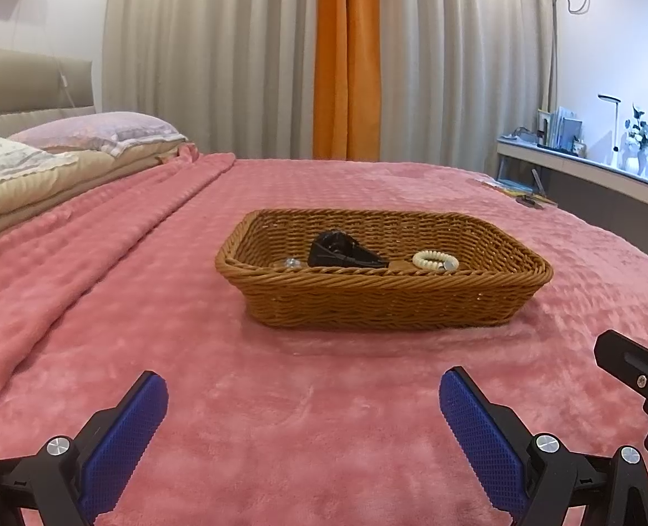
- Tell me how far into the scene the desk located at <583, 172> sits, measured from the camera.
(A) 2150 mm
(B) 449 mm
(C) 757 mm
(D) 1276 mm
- (D) 1276 mm
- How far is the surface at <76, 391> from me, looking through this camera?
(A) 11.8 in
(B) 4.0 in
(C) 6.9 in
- (C) 6.9 in
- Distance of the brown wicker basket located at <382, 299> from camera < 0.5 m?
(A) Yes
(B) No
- (A) Yes
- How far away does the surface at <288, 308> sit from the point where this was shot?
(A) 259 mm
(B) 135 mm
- (A) 259 mm
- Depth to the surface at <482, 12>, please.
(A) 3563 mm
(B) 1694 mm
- (B) 1694 mm
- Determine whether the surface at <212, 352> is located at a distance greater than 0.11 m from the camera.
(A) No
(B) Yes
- (B) Yes
